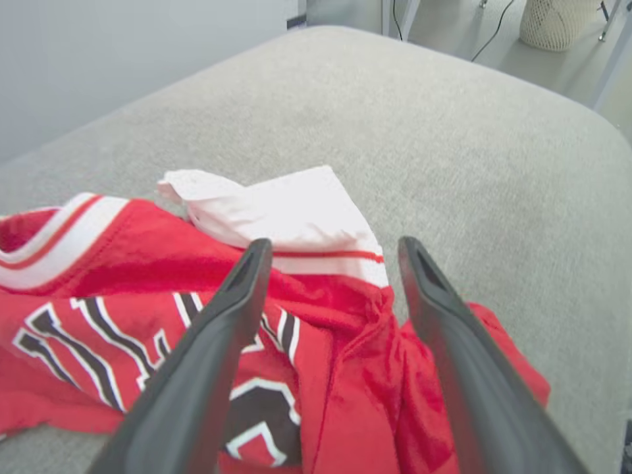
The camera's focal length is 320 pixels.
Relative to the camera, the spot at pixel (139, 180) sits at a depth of 0.249 m.
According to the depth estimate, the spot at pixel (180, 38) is 0.502 m from the camera.
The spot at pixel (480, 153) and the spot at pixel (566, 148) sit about 0.111 m from each other.
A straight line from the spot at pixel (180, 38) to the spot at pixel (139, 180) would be 0.383 m long.
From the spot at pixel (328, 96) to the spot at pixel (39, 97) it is 0.387 m.
